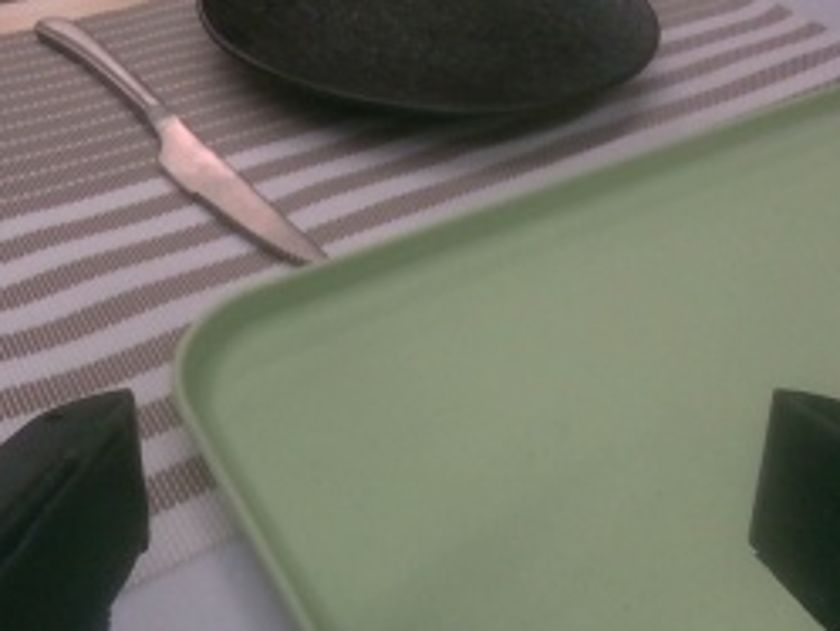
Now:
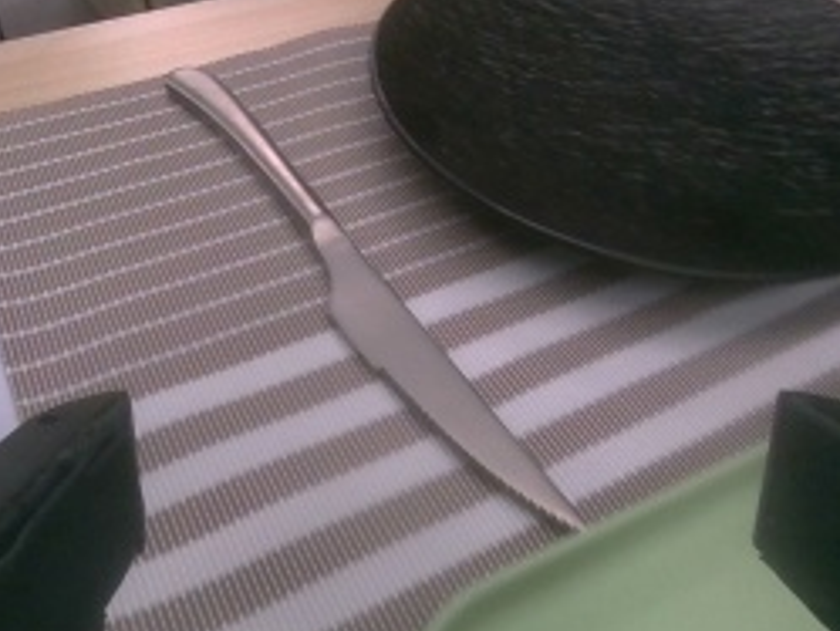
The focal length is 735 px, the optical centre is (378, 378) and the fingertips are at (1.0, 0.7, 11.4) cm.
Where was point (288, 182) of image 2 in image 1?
[132, 87]
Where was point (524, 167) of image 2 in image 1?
[320, 64]
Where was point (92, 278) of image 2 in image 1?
out of view
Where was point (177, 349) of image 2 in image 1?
[34, 192]
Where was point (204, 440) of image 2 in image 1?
[48, 242]
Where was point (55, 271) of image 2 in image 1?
out of view
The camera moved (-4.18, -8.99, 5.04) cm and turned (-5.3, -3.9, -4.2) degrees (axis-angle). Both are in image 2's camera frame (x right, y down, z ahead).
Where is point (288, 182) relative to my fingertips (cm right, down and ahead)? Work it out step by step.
In image 1: (132, 87)
Lens distortion: small
With the camera's turn undone = (132, 87) rotated by (5.3, 3.9, 4.2) degrees = (202, -4)
Parallax in y = -4 - 182 = -186 px
Pixels from centre = -4 - 378 = -382 px
Depth = (focal length * move down - pixels from centre * move ahead) / parallax = (735 * (-8.99) - (-382) * 5.04) / (-186) = (-6607.65 - (-1925.28)) / (-186) = -4682.37 / (-186) = 25.2 cm
Right of the camera = (x - centre x) * depth / focal length = (288 - 378) * 25.2 / 735 = -3.1 cm
Down from the camera = (y - centre y) * depth / focal length = (182 - 378) * 25.2 / 735 = -6.7 cm
Offset = (right, down, depth) - fingertips = (-3.1, -6.7, 25.2) - (1.0, 0.7, 11.4) = (-4.1, -7.4, 13.8) cm
If I closed now, would that point be between the fingertips? no
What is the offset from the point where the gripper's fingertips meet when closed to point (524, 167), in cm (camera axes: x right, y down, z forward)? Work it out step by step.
In image 1: (320, 64)
Lens distortion: small
With the camera's turn undone = (320, 64) rotated by (5.3, 3.9, 4.2) degrees = (395, -21)
Parallax in y = -21 - 167 = -188 px
Pixels from centre = -21 - 378 = -399 px
Depth = (focal length * move down - pixels from centre * move ahead) / parallax = (735 * (-8.99) - (-399) * 5.04) / (-188) = (-6607.65 - (-2010.96)) / (-188) = -4596.69 / (-188) = 24.5 cm
Right of the camera = (x - centre x) * depth / focal length = (524 - 378) * 24.5 / 735 = 4.9 cm
Down from the camera = (y - centre y) * depth / focal length = (167 - 378) * 24.5 / 735 = -7.0 cm
Offset = (right, down, depth) - fingertips = (4.9, -7.0, 24.5) - (1.0, 0.7, 11.4) = (3.9, -7.7, 13.1) cm
If I closed now, would that point be between the fingertips? no
